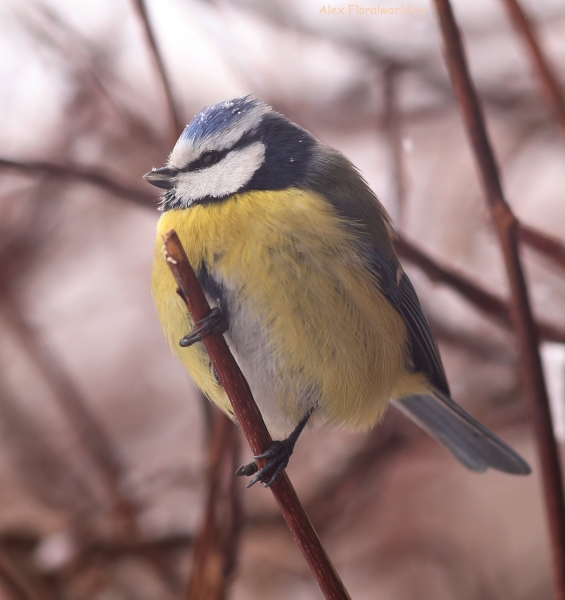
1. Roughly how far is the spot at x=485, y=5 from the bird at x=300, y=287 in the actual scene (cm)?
13.8 centimetres.
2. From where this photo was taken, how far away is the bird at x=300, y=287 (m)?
0.194 metres.
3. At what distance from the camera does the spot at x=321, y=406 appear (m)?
0.213 metres.
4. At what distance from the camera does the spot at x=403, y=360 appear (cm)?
22.4 centimetres.
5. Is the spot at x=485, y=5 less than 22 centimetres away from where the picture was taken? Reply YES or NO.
NO.
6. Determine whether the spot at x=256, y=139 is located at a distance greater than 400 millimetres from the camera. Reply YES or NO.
NO.
